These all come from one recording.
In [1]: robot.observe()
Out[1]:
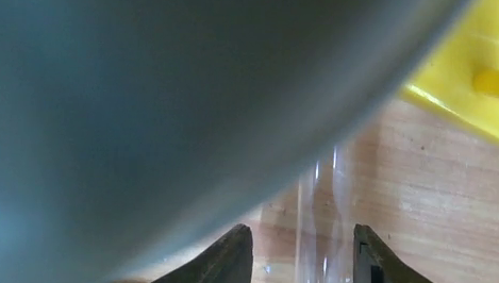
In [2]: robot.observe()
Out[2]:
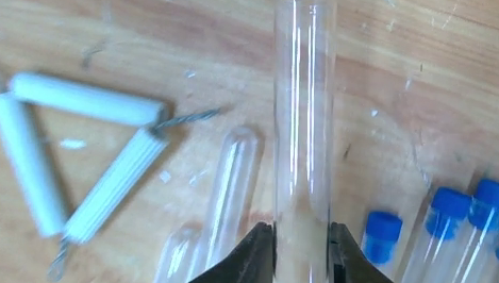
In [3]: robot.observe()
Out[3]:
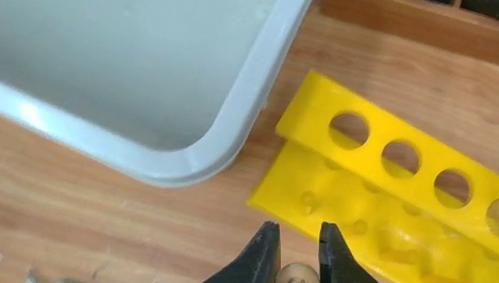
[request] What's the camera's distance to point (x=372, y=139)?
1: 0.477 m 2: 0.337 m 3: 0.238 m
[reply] 3
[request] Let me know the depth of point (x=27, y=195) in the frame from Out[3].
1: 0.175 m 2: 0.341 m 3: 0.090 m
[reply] 2
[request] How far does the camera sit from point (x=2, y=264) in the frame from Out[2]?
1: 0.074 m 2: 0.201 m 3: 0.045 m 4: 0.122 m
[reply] 2
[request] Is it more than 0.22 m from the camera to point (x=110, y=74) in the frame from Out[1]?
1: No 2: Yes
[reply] 1
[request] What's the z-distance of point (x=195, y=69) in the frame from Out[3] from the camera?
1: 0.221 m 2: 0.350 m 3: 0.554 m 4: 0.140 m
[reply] 2
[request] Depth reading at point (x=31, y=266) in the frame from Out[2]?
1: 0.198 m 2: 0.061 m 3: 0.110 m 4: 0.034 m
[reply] 1
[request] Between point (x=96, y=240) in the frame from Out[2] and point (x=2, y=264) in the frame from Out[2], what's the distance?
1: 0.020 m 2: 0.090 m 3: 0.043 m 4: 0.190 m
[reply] 3
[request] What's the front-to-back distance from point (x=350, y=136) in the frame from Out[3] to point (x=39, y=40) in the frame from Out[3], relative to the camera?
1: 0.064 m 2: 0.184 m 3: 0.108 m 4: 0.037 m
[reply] 3
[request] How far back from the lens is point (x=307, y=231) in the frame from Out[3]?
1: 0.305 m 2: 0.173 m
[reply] 1
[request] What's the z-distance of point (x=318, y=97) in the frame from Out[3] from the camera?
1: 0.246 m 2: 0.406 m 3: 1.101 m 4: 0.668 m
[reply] 1
